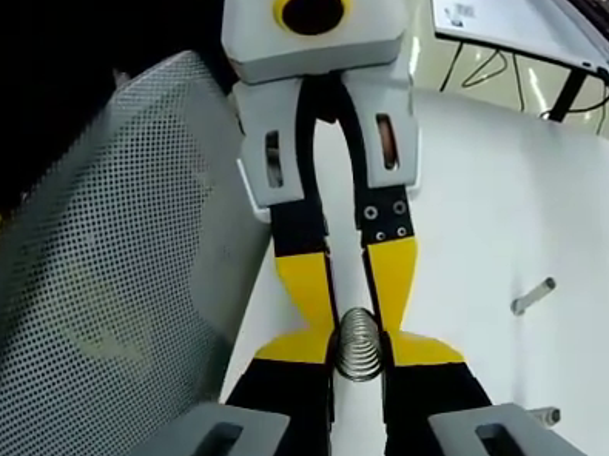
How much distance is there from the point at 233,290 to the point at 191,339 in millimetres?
63

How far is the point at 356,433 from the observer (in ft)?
0.70

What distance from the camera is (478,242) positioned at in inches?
11.49

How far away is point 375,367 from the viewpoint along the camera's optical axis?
3.98 inches

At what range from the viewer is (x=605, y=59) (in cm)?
23.4

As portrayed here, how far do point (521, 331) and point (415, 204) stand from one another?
0.17 m

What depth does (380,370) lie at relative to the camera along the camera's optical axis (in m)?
0.10

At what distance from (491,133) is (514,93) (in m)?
1.81

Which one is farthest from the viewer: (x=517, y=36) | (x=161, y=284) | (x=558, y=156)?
(x=558, y=156)

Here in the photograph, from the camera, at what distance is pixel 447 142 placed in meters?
0.37

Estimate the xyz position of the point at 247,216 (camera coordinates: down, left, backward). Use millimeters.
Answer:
(-10, 53, -301)

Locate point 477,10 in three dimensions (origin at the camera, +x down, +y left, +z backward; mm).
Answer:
(-281, -216, -309)

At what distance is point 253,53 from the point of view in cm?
12.0

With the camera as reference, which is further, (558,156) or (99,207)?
(558,156)

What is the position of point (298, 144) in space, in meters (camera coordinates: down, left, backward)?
(-0.037, 0.003, -0.141)

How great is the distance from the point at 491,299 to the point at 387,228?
19.9 centimetres

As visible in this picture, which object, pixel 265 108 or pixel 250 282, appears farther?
pixel 250 282

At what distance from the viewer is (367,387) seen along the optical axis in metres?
0.23

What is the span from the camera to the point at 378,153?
0.13 m

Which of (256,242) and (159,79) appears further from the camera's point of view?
(256,242)

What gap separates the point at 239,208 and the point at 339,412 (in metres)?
0.19

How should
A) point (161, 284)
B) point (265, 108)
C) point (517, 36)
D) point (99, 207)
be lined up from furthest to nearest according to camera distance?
point (517, 36), point (161, 284), point (99, 207), point (265, 108)

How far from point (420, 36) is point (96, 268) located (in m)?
2.64
